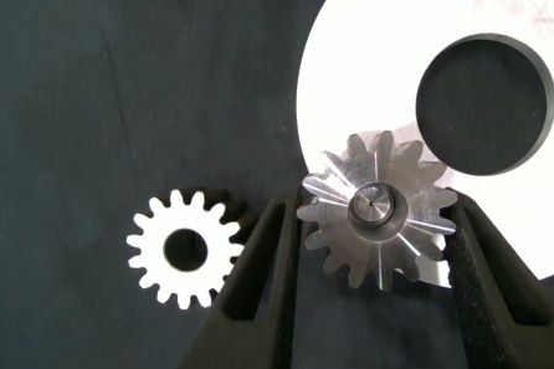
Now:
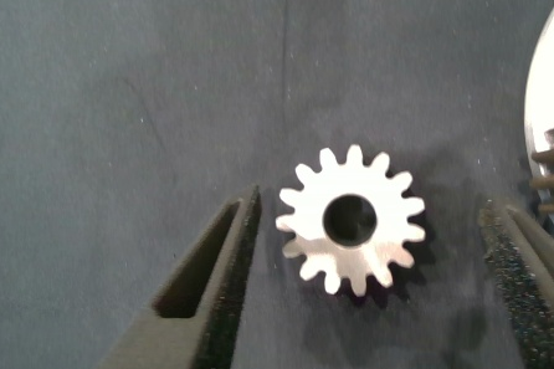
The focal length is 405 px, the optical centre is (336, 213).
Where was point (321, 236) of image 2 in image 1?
[166, 267]
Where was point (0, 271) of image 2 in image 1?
out of view
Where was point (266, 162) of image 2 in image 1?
[130, 207]
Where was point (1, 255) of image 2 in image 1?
out of view
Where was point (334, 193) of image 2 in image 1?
[168, 230]
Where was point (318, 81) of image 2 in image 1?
[155, 132]
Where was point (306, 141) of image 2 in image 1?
[157, 184]
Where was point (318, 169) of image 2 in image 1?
[173, 205]
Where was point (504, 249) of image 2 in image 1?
on the gripper
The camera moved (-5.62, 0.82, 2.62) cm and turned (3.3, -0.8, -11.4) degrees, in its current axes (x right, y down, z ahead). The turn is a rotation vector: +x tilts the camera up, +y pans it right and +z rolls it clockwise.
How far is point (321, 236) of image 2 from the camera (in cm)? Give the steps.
Same point in image 1: (166, 267)
Lens distortion: small
With the camera's turn undone = (166, 267) rotated by (-3.3, 0.8, 11.4) degrees = (162, 256)
Parallax in x = 162 − 321 = -159 px
Pixels from centre = 162 − 336 = -174 px
Depth = (focal length × move right − pixels from centre × move ahead) / parallax = (405 × (-5.62) − (-174) × 2.62) / (-159) = (-2276.1 − (-455.88)) / (-159) = -1820.22 / (-159) = 11.4 cm
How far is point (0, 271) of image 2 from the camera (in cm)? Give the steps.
Same point in image 1: out of view, so can't triangulate
Depth by eye ≈ 14.6 cm
